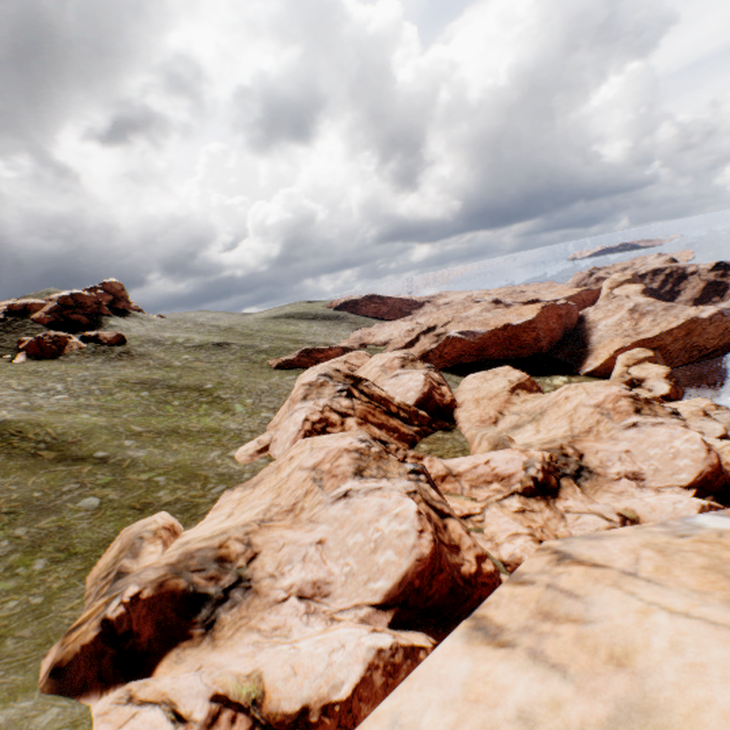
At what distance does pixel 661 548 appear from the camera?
4.12 m

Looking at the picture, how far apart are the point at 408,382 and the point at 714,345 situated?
166ft

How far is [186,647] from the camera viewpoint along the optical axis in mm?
17587

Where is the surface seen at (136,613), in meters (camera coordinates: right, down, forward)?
(-8.95, 9.73, 17.38)

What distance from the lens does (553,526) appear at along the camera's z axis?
2993 cm

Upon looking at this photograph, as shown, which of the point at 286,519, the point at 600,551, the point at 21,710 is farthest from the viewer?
the point at 286,519

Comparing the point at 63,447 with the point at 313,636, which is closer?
the point at 313,636

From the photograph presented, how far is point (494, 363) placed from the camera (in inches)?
2902

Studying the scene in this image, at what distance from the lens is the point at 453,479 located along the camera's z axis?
1377 inches

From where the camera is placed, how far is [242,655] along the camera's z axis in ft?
54.7

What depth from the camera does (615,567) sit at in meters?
3.85

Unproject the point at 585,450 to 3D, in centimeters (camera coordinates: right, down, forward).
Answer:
(1855, 721, 3706)

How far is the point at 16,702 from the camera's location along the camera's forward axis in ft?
49.3

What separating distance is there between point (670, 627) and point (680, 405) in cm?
5624

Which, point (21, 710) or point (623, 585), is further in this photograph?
point (21, 710)

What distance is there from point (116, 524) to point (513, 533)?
2449cm

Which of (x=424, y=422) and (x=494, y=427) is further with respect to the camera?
(x=424, y=422)

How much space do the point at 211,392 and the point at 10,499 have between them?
25920 mm

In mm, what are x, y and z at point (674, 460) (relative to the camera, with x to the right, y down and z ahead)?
(23306, 7148, 33137)

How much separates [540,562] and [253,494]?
26451 mm

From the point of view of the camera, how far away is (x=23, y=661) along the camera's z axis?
17.4 meters

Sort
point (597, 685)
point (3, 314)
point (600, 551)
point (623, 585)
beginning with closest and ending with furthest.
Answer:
point (597, 685)
point (623, 585)
point (600, 551)
point (3, 314)

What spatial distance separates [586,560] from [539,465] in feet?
106
